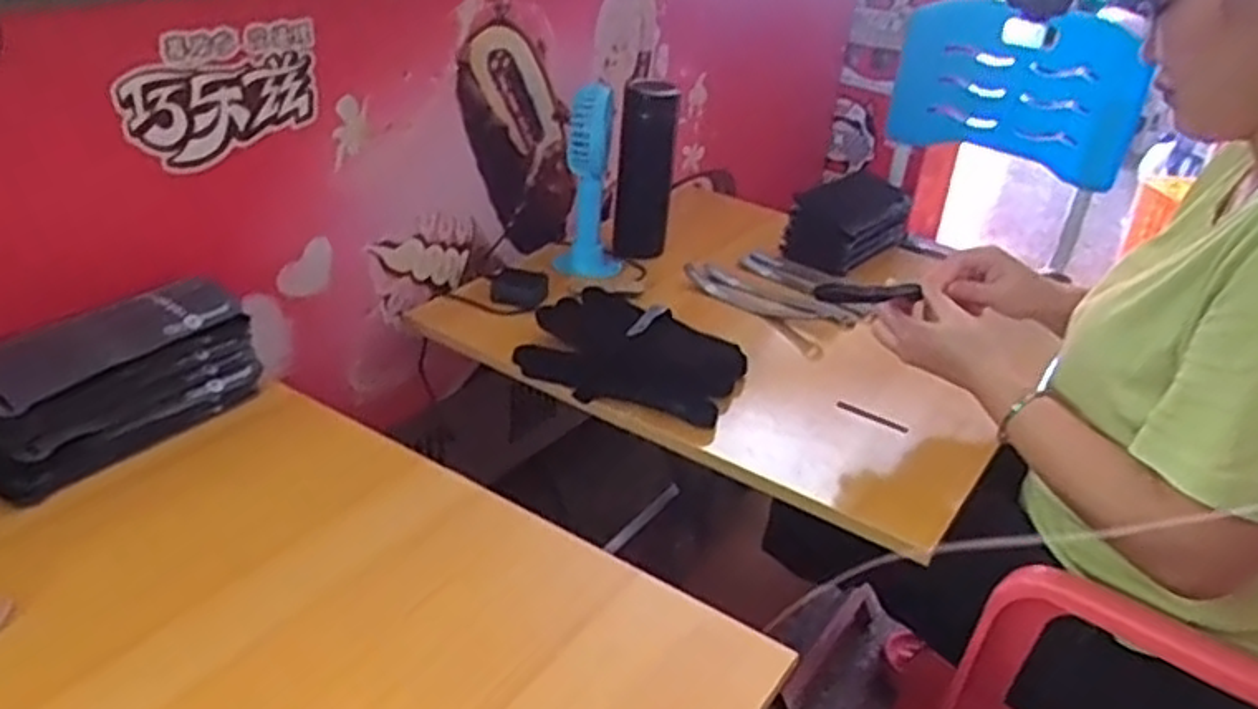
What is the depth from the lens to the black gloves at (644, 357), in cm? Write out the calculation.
Edge pixels: (535, 319), (735, 388)
True size parallel to the image plane ≈ 21.8 cm
Size in pixels = √((735 − 535)² + (388 − 319)²) = 212 px
Focal length ≈ 930 px
Depth = focal length × true size / size in pixels = 930 × 21.8 / 212 = 95.6 cm
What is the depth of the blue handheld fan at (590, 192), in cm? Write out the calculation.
Edge pixels: (587, 84), (587, 278)
True size parallel to the image plane ≈ 23.1 cm
Size in pixels = 278 − 84 = 194 px
Depth = focal length × true size / size in pixels = 930 × 23.1 / 194 = 110.7 cm
